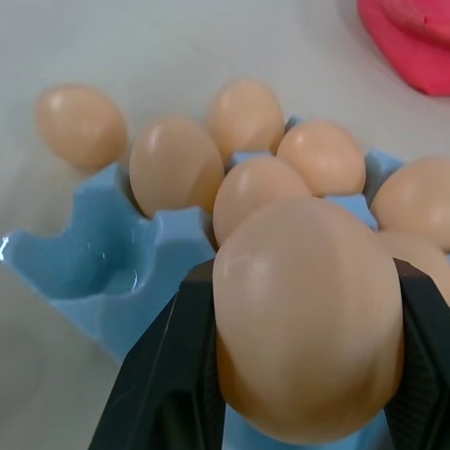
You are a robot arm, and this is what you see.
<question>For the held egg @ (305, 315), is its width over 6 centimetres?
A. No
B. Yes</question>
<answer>A</answer>
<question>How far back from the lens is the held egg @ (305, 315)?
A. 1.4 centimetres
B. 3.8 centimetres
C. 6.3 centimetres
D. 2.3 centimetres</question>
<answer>C</answer>
